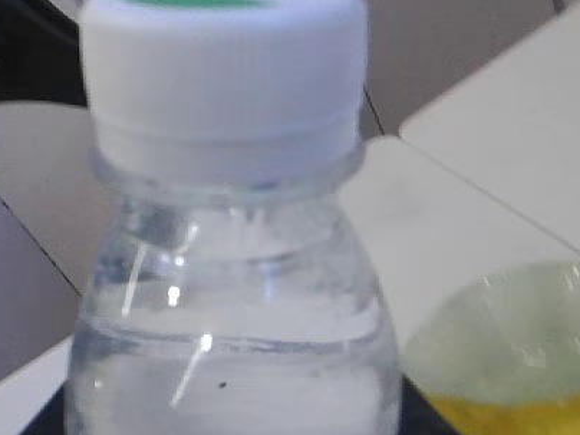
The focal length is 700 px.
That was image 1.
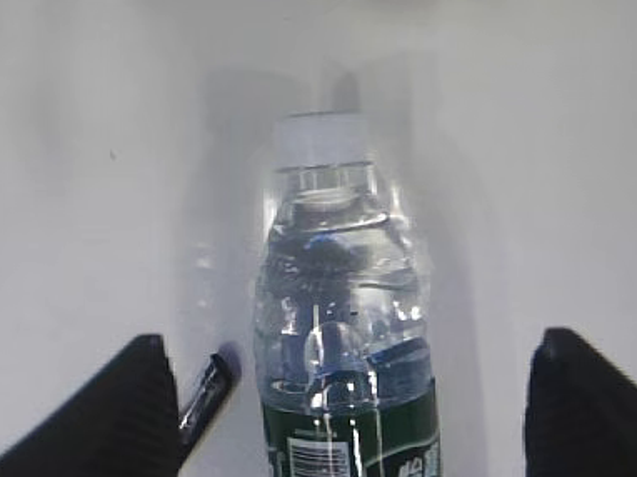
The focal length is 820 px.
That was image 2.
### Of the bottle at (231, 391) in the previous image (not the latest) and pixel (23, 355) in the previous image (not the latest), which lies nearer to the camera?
The bottle at (231, 391) in the previous image (not the latest) and pixel (23, 355) in the previous image (not the latest) differ in depth, and the closer of them is the bottle at (231, 391) in the previous image (not the latest).

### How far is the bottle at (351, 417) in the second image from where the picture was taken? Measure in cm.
From where the picture was taken, the bottle at (351, 417) in the second image is about 26.4 cm away.

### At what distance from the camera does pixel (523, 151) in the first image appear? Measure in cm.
Pixel (523, 151) in the first image has a depth from the camera of 78.0 cm.

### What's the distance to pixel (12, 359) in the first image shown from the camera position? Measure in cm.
Along the camera's viewing axis, pixel (12, 359) in the first image shown is 141.3 cm out.

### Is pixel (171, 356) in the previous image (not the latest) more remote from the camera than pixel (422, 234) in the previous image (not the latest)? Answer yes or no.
No.

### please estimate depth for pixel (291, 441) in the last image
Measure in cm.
The z-distance from the camera to pixel (291, 441) in the last image is 27.2 cm.

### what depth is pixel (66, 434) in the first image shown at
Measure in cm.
Pixel (66, 434) in the first image shown sits 8.9 cm from the camera.

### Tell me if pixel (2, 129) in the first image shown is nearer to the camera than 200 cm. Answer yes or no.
Yes.

